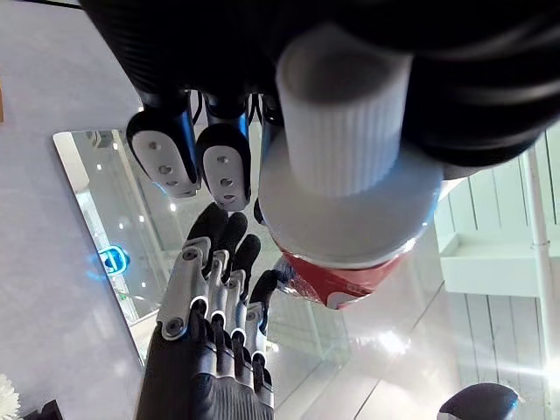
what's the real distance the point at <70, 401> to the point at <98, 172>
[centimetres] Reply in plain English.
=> The segment joining the point at <70, 401> and the point at <98, 172> has a length of 33.2 cm.
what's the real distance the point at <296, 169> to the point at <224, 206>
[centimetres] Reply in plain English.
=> The segment joining the point at <296, 169> and the point at <224, 206> has a length of 7.1 cm.
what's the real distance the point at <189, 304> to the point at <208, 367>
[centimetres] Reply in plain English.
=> The segment joining the point at <189, 304> and the point at <208, 367> has a length of 2.3 cm.
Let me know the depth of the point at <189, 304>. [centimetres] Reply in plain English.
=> The z-distance from the camera to the point at <189, 304> is 10.2 cm.
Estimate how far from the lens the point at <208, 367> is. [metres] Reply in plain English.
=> The camera sees the point at <208, 367> at a depth of 0.093 m.
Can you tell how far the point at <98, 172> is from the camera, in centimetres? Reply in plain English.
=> Seen from the camera, the point at <98, 172> lies at a depth of 41.7 cm.
